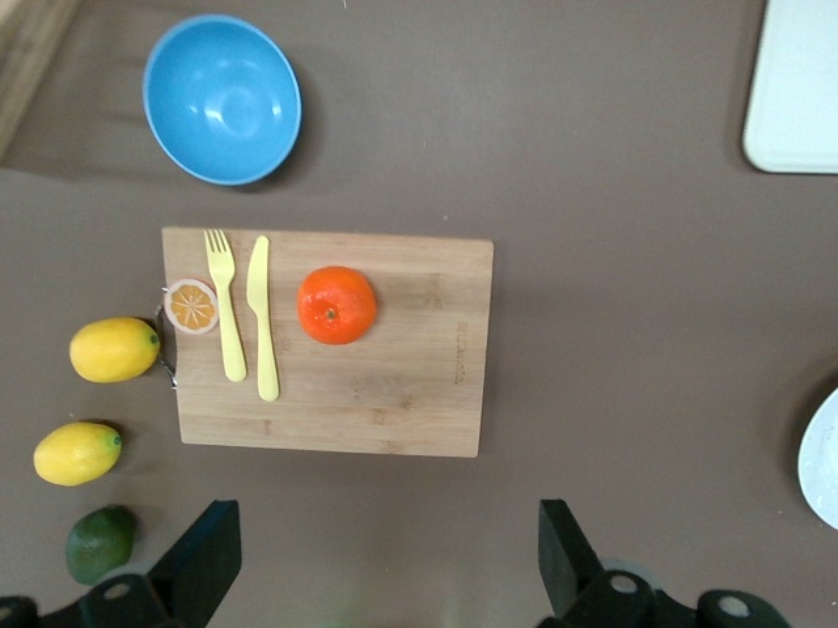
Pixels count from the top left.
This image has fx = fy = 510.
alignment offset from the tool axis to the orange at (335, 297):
Left by 7.0 cm, up by 5.6 cm
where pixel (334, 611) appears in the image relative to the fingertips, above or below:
Below
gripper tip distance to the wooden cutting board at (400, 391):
38.4 cm
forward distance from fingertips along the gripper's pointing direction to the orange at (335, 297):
30.4 cm
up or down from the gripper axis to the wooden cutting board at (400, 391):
Down
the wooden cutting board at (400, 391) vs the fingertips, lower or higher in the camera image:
Higher
